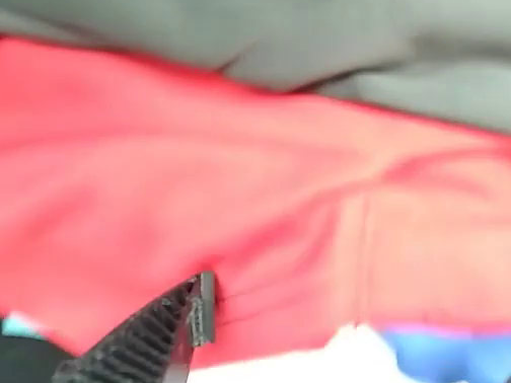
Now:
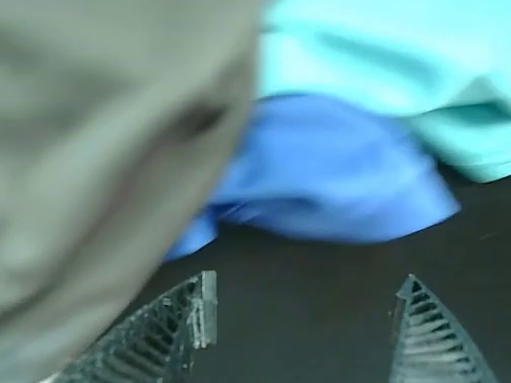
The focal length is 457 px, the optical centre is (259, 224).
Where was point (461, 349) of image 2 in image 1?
on the gripper
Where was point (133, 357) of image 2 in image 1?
on the gripper
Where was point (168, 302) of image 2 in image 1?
on the gripper
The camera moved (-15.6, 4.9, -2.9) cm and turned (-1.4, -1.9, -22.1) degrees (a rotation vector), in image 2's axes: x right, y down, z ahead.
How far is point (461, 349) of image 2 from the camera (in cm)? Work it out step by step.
Match in image 1: it moves with the camera, so can't triangulate
Depth by eye ≈ 9.8 cm
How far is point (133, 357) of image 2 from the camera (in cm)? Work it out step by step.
Match in image 1: it moves with the camera, so can't triangulate
Depth by eye ≈ 9.6 cm
